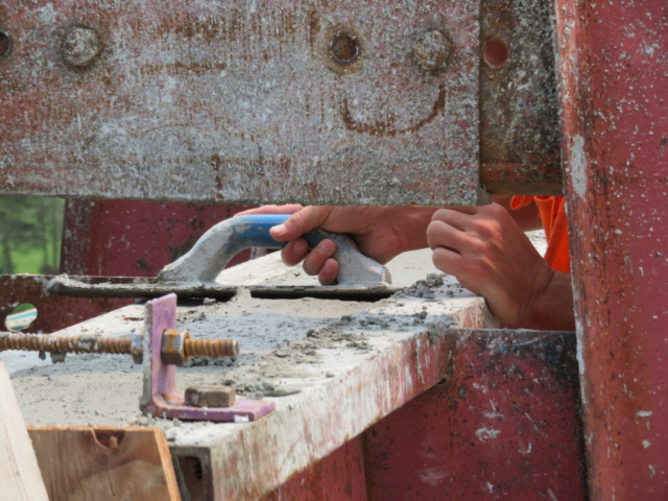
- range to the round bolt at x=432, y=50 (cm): 98
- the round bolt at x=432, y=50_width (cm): 3
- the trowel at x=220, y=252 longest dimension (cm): 29
